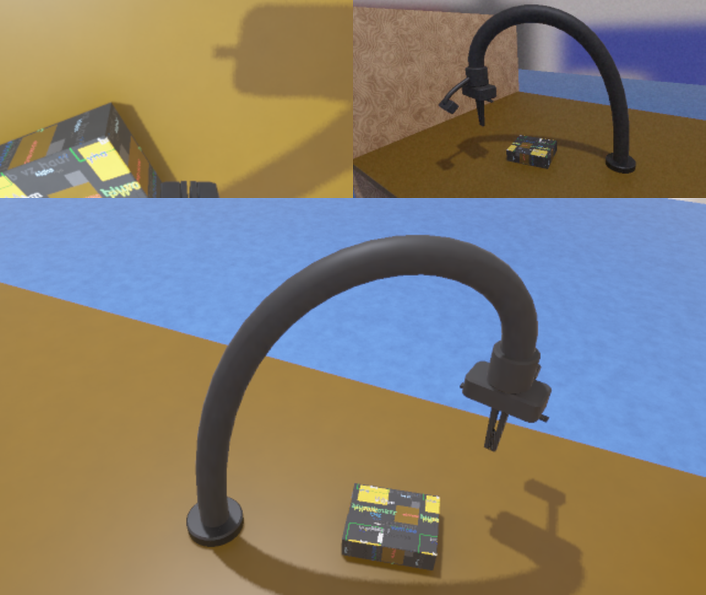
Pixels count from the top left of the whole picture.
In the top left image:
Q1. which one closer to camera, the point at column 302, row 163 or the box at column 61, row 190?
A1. box at column 61, row 190

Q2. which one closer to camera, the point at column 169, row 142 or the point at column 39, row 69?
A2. point at column 39, row 69

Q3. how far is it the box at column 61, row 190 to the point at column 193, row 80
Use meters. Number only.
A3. 0.128

